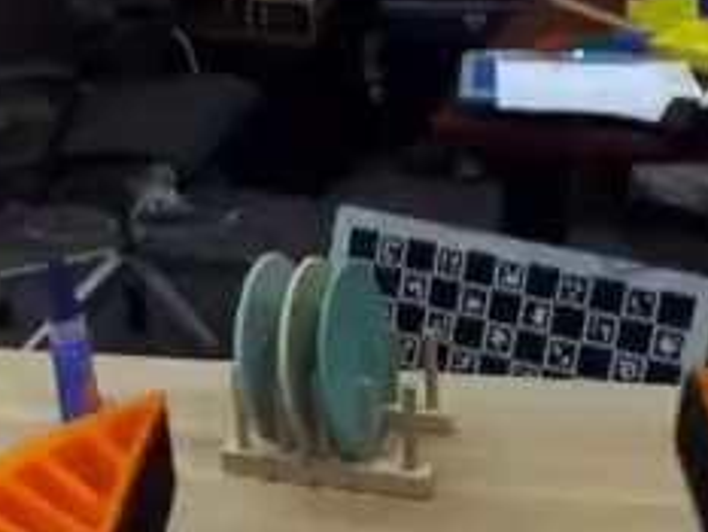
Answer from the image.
* **point [548, 19] depth from viewpoint:** 2.13 m.
* **point [144, 144] camera depth:** 2.25 m.
* **nearest to cam (point [186, 250]|point [420, 296]):** Point [420, 296].
* **point [679, 98] depth from viewpoint:** 1.47 m.
* **deeper object, point [141, 190] vs point [363, 308]:** Point [141, 190].
* **distance point [141, 190] to point [363, 308]:** 2.85 m.
